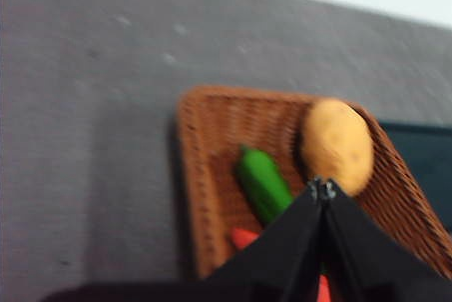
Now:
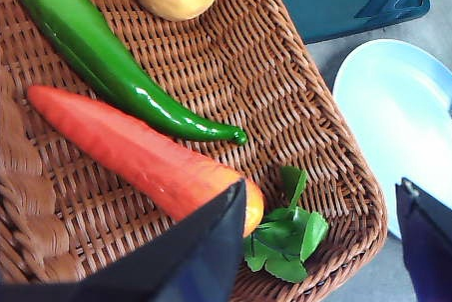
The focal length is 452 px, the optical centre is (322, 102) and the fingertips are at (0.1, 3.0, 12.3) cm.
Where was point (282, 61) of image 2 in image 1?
[419, 231]
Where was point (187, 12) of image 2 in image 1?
[346, 191]
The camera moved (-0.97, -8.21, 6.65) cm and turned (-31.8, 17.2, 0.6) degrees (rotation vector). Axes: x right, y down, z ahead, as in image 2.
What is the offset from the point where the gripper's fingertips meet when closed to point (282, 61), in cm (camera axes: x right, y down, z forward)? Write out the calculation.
Match in image 1: (419, 231)
Lens distortion: small
Corrected for the turn = (419, 231) rotated by (31.8, -17.2, -0.6) degrees = (278, -29)
Shift in y = -29 − 61 = -90 px
Pixels from centre = -29 − 102 = -131 px
Depth = (focal length × move down − pixels from centre × move ahead) ÷ shift = (452 × (-8.21) − (-131) × 6.65) ÷ (-90) = (-3710.92 − (-871.15)) ÷ (-90) = -2839.77 ÷ (-90) = 31.6 cm
Right of the camera = (x − centre x) × depth ÷ focal length = (282 − 322) × 31.6 ÷ 452 = -2.8 cm
Down from the camera = (y − centre y) × depth ÷ focal length = (61 − 102) × 31.6 ÷ 452 = -2.9 cm
Offset = (right, down, depth) − fingertips = (-2.8, -2.9, 31.6) − (0.1, 3.0, 12.3) = (-2.9, -5.9, 19.3) cm
Between the fingers? no
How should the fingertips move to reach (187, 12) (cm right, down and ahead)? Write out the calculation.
Match in image 1: (346, 191)
Lens distortion: small
Corrected for the turn = (346, 191) rotated by (31.8, -17.2, -0.6) degrees = (201, -71)
Shift in y = -71 − 12 = -83 px
Pixels from centre = -71 − 102 = -173 px
Depth = (focal length × move down − pixels from centre × move ahead) ÷ shift = (452 × (-8.21) − (-173) × 6.65) ÷ (-83) = (-3710.92 − (-1150.45)) ÷ (-83) = -2560.47 ÷ (-83) = 30.8 cm
Right of the camera = (x − centre x) × depth ÷ focal length = (187 − 322) × 30.8 ÷ 452 = -9.2 cm
Down from the camera = (y − centre y) × depth ÷ focal length = (12 − 102) × 30.8 ÷ 452 = -6.1 cm
Offset = (right, down, depth) − fingertips = (-9.2, -6.1, 30.8) − (0.1, 3.0, 12.3) = (-9.3, -9.1, 18.5) cm
Between the fingers? no
